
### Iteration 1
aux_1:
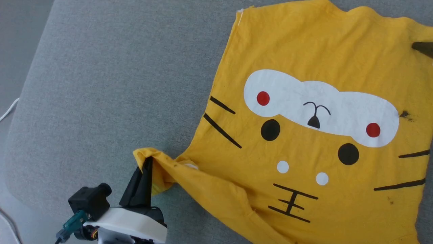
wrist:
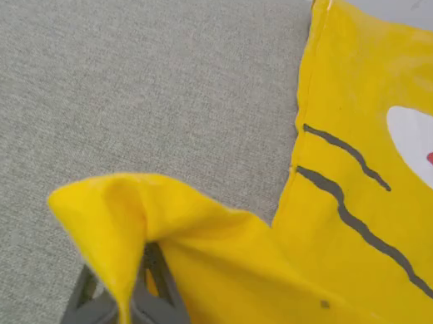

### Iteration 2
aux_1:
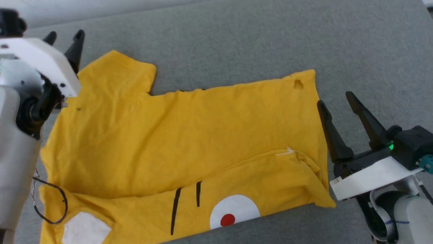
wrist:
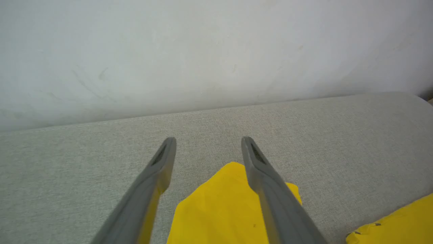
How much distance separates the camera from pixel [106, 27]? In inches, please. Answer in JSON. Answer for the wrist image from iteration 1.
{"estimate_in": 8.8}
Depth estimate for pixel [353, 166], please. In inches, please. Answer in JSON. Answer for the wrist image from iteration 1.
{"estimate_in": 8.4}
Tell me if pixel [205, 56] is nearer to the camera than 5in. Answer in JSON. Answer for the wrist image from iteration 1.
{"estimate": false}
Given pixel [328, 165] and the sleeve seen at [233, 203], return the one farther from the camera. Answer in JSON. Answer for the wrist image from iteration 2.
{"estimate": "pixel [328, 165]"}
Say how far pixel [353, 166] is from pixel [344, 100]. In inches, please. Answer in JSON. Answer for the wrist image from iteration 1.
{"estimate_in": 2.0}
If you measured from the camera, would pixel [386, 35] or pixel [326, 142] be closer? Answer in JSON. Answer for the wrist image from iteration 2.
{"estimate": "pixel [326, 142]"}
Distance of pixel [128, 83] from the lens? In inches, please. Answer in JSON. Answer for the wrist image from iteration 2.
{"estimate_in": 12.0}
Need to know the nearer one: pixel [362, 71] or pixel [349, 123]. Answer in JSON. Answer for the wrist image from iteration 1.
{"estimate": "pixel [349, 123]"}
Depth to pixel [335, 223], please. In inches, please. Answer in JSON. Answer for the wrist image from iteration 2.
{"estimate_in": 7.5}
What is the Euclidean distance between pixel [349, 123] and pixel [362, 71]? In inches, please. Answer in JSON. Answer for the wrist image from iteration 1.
{"estimate_in": 2.4}
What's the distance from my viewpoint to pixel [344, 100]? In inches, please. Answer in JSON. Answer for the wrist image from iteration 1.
{"estimate_in": 9.7}
